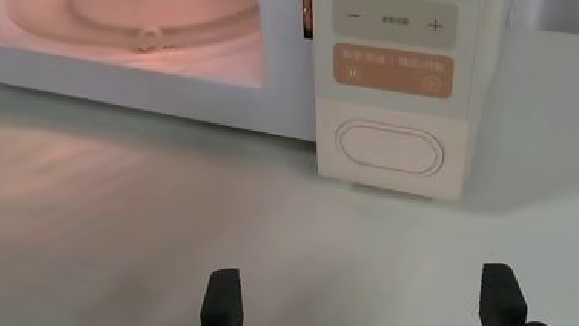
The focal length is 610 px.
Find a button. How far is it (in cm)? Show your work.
Location: (380, 145)
Edge pixels: (337, 137), (442, 158)
Apparent span = sqrt((442 - 337)^2 + (158 - 137)^2) = 107 px
Real span ≈ 5.6 cm
Depth = focal length * real span / apparent span = 610 * 5.6 / 107 = 31.9 cm
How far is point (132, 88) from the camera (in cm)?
38.2
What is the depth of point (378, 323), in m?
0.273
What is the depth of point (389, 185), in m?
0.330
